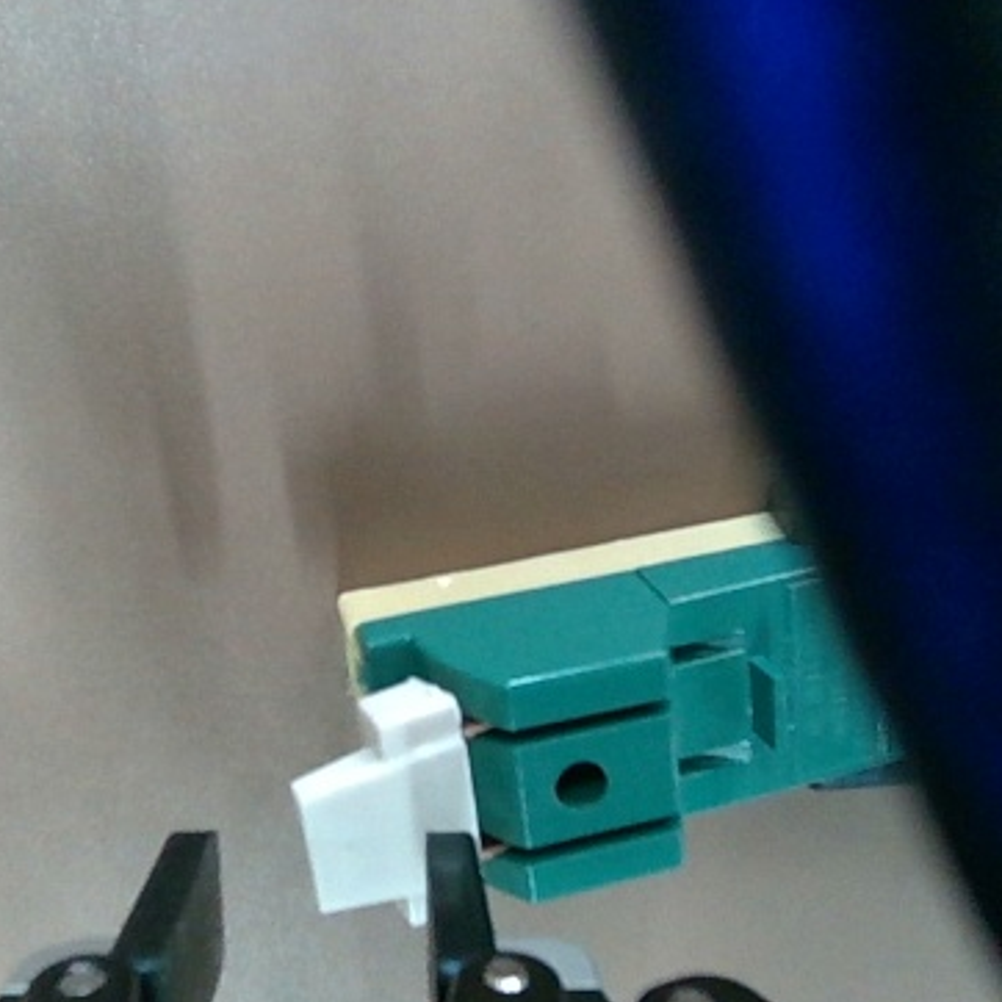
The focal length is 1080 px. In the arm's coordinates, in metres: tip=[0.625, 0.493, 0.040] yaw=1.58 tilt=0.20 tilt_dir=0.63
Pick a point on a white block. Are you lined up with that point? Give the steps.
White block: pixel (391, 831)
Spot straight below the gripper: (318, 895)
Offset right in the picture ~ 0.011 m
Offset up in the picture ~ 0.011 m
Picture right, in the arm's axes = (cos(yaw), sin(yaw)) = (cos(1.58), sin(1.58)) = (-0.009, 1.000)
Picture up, in the arm's axes = (-sin(yaw), cos(yaw)) = (-1.000, -0.009)
Move = offset right * picture right + offset up * picture up = 0.011 * (-0.009, 1.000) + 0.011 * (-1.000, -0.009) = (-0.011, 0.011) m
Target = tip + move = (0.625, 0.493) + (-0.011, 0.011) = (0.614, 0.504) m
Distance to move = sqrt((-0.011)**2 + 0.011**2) = 0.016 m
Lined up (within 0.02 m)? 0.016 < 0.02, so yes
